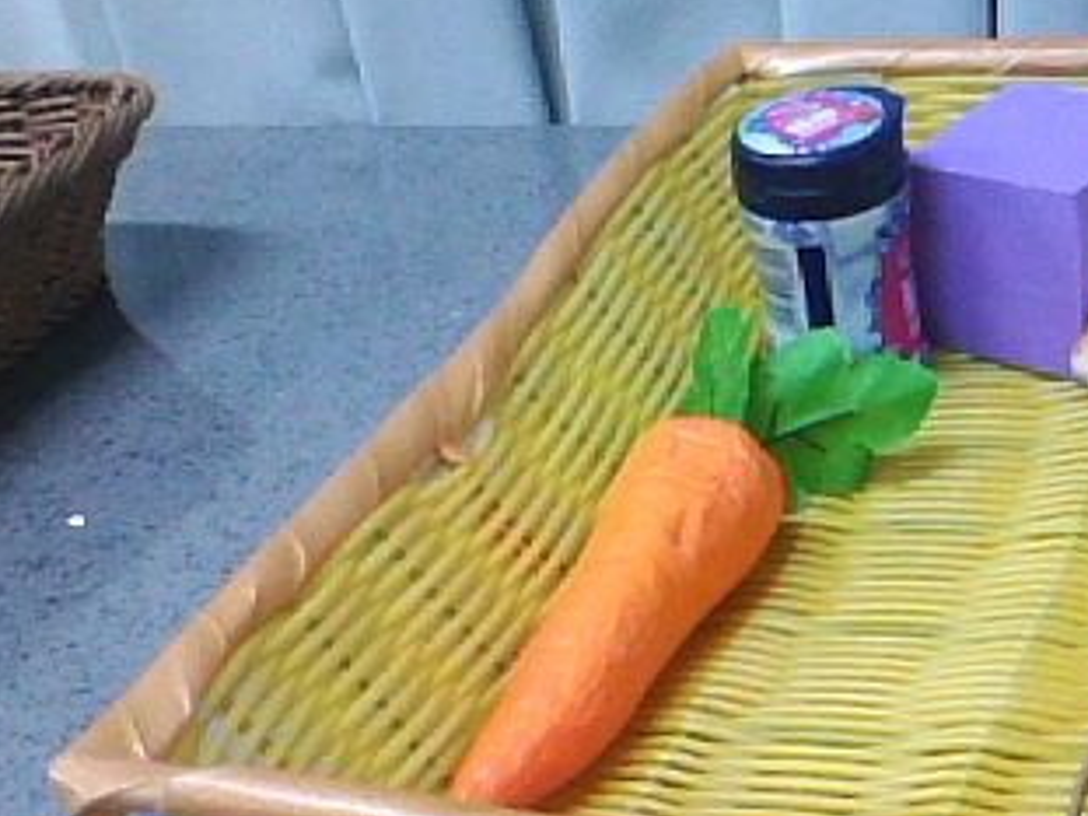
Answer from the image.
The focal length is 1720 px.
Q: Quick check: width of the dark-lidded jar at x=816, y=155, in cm?
A: 4.3 cm
Q: I want to know how far the purple block at x=1051, y=194 is from the yellow basket at x=862, y=751. Measure in cm.
A: 18.0 cm
Q: Determine the length of the dark-lidded jar at x=816, y=155. Measure in cm.
A: 6.5 cm
Q: Does the yellow basket or the dark-lidded jar at x=816, y=155 sit farther from the camera?
A: The dark-lidded jar
